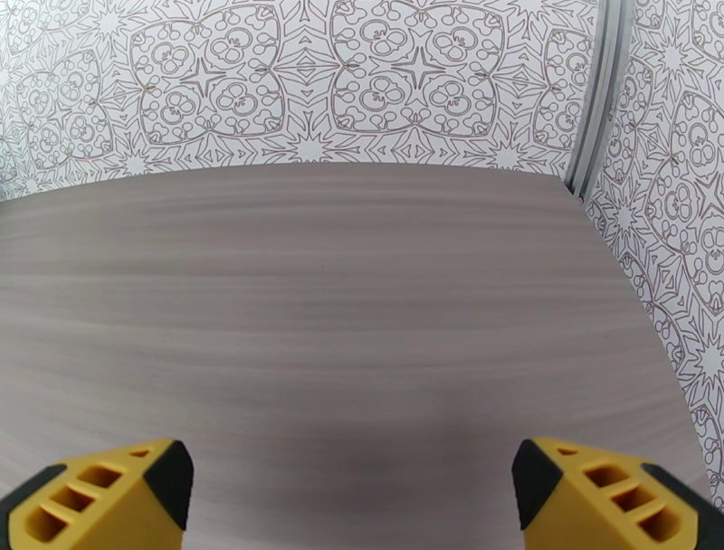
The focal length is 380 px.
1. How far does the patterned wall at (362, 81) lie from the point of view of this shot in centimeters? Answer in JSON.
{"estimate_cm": 37.4}
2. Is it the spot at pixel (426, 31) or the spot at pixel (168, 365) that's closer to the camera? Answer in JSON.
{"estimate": "spot at pixel (168, 365)"}
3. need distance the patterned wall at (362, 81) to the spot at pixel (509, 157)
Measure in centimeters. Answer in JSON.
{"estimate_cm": 20.2}
